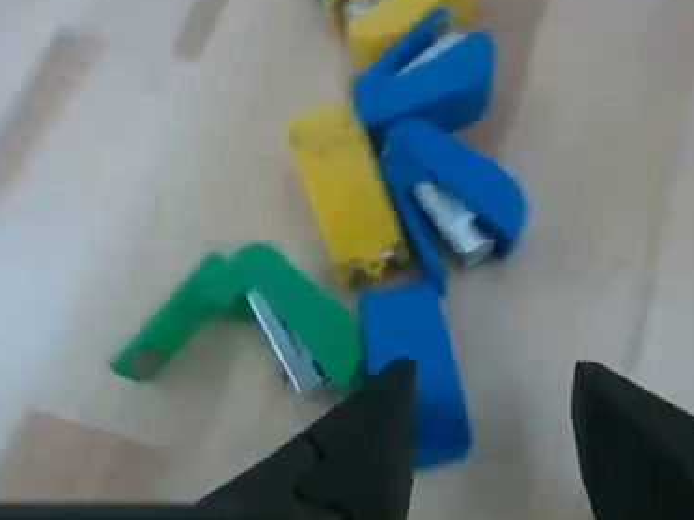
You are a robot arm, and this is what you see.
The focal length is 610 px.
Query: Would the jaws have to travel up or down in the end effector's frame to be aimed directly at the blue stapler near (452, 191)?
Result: up
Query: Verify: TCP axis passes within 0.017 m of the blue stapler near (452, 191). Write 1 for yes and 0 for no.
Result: 0
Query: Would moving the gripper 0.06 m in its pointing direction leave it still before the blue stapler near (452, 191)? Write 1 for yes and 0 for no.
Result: 0
